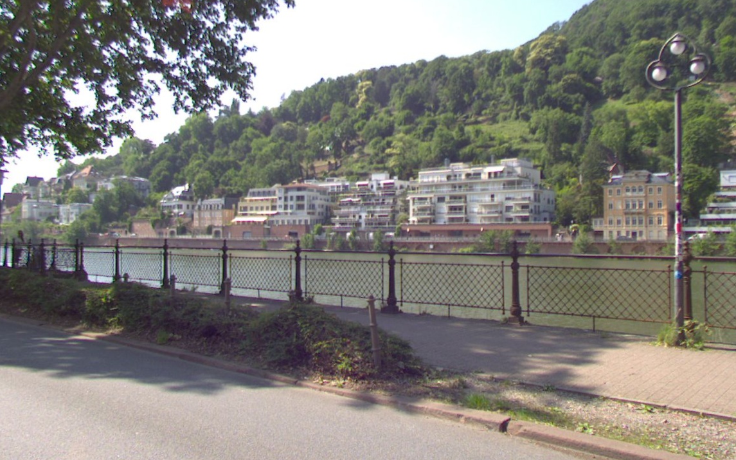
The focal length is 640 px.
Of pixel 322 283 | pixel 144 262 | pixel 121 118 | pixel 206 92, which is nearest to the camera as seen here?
pixel 322 283

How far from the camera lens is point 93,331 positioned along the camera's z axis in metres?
10.2

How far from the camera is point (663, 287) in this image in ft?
28.9

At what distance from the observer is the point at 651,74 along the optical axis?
8.60 meters

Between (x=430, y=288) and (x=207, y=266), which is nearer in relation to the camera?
(x=430, y=288)

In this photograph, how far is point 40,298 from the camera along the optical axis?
1183cm

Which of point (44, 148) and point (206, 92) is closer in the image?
point (206, 92)

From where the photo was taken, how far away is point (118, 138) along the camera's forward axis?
29690 mm

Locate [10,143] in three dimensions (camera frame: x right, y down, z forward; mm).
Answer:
(-20459, -4780, 35911)

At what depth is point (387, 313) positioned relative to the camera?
1175 cm

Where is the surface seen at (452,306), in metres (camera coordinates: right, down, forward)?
(1.44, 1.27, 11.05)

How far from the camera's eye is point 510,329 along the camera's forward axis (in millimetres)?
9883

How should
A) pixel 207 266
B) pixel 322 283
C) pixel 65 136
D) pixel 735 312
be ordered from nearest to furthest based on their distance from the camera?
pixel 735 312, pixel 322 283, pixel 207 266, pixel 65 136

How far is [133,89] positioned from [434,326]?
17898 mm

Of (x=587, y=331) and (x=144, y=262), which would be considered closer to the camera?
(x=587, y=331)

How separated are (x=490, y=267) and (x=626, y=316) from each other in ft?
7.08

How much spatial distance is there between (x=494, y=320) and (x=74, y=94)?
28.3m

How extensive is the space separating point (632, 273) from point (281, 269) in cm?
721

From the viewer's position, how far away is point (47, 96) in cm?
3052

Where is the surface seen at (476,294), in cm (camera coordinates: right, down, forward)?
(180, 104, 1077)

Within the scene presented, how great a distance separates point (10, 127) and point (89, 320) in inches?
1181

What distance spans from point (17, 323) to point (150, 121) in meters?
14.1

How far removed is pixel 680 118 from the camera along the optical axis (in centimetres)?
827
